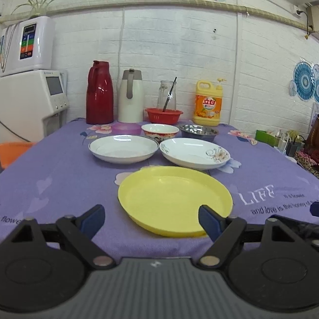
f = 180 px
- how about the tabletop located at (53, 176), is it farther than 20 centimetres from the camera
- Yes
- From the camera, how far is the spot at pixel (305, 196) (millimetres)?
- I'd estimate 313 millimetres.
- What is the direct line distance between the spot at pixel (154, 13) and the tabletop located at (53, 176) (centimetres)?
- Around 95.8 centimetres.
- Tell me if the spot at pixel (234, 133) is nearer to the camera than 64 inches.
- Yes
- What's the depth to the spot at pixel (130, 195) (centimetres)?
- The depth is 29.3 centimetres.
